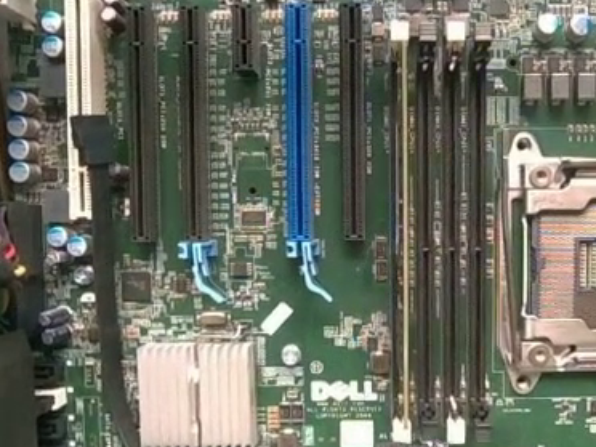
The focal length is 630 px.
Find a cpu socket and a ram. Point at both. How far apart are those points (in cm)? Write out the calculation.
Cpu socket: at (595, 252), depth ≈ 24.9 cm
Ram: at (402, 228), depth ≈ 24.8 cm
Gap in the image plane ≈ 7.7 cm
Depth gap = 24.9 - 24.8 = 0.1 cm
Distance = sqrt(gap in the image plane^2 + depth gap^2) = sqrt(7.7^2 + 0.1^2) = 7.7 cm
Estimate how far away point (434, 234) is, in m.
0.25
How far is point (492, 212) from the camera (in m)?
0.25
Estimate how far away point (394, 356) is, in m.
0.25
